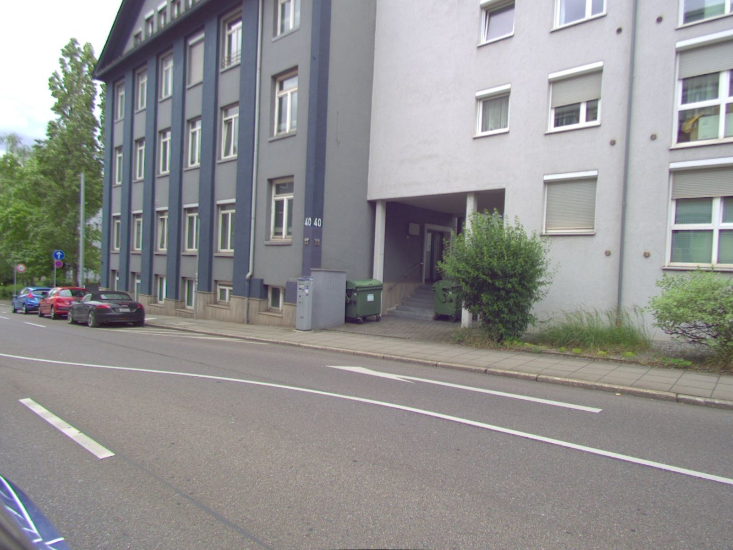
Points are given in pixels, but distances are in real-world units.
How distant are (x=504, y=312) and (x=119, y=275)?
23.1 metres

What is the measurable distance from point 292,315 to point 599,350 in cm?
960

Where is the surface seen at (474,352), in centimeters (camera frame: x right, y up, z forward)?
(245, -169, 1028)

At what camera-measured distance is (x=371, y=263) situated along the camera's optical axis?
17.3 m

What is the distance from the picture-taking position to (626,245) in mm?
11019

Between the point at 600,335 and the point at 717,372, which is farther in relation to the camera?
the point at 600,335

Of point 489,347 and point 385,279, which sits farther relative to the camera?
point 385,279

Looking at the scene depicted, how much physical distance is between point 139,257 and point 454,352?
20.4 meters

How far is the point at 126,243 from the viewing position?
2561 centimetres

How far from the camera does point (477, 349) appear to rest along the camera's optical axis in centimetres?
1050

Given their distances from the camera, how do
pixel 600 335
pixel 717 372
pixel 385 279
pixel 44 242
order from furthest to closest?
1. pixel 44 242
2. pixel 385 279
3. pixel 600 335
4. pixel 717 372

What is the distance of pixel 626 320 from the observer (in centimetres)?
957

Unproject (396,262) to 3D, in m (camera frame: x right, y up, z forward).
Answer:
(1.24, 0.47, 18.47)

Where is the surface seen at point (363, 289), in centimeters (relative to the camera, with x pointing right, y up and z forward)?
(-10, -47, 1518)

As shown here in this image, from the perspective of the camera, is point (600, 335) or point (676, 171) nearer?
point (600, 335)

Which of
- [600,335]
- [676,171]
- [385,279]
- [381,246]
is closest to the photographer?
[600,335]

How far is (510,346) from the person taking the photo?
1030 cm

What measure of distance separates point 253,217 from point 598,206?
11.8 metres

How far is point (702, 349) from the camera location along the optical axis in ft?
30.1

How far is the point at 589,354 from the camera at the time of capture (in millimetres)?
9392

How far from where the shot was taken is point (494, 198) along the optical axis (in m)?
16.2

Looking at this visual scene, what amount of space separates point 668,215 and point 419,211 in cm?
1029

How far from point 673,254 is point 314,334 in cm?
977
